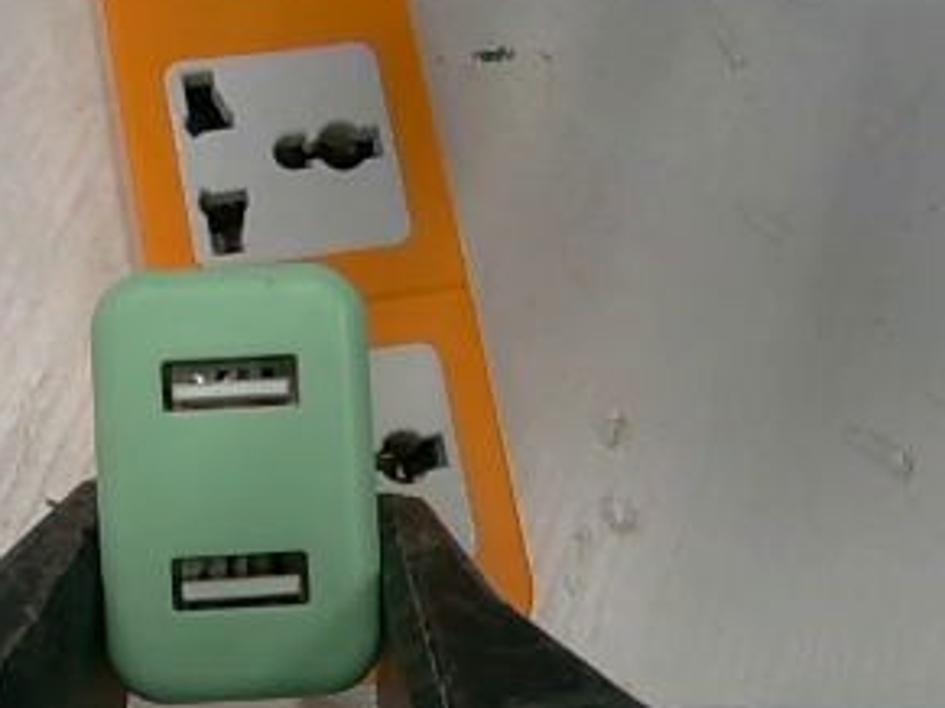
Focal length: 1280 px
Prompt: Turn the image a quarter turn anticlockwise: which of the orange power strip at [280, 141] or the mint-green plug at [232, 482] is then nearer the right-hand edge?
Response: The mint-green plug

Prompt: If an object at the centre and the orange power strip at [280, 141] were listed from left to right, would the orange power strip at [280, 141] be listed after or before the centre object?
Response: Before

